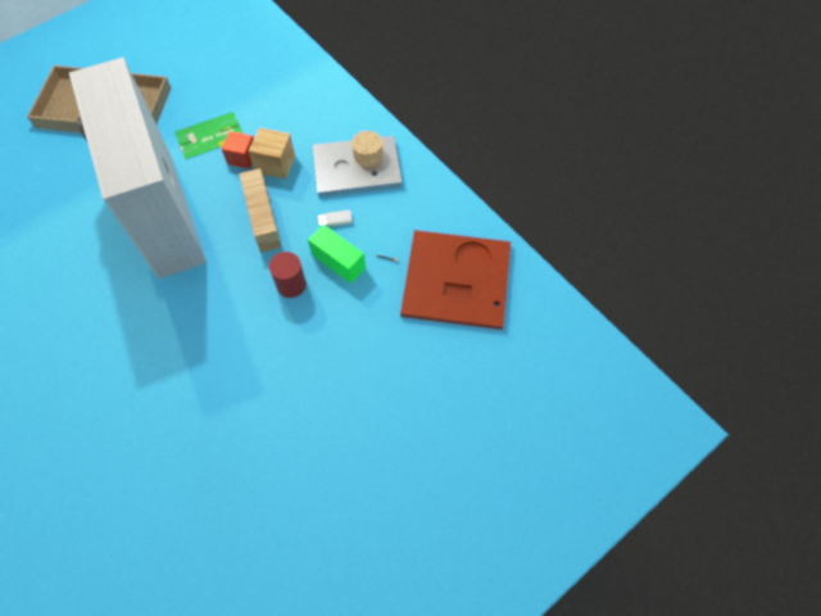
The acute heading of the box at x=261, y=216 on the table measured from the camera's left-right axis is 73 deg.
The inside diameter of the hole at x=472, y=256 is 1.7 inches.
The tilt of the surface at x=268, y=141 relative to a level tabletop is 0 deg.
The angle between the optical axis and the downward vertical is 27 deg.
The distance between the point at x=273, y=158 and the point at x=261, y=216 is 3.4 inches.
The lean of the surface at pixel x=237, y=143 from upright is 90 deg.
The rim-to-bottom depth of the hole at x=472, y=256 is 0.2 inches.
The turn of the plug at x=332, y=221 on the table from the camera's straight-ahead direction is 80 deg.
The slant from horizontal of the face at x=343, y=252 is 0 deg.
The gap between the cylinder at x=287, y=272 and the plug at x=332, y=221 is 2.7 inches.
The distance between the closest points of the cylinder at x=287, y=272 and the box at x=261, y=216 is 1.4 inches.
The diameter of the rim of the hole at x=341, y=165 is 0.8 inches.
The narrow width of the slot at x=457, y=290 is 0.7 inches.
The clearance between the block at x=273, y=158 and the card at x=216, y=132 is 1.4 inches.
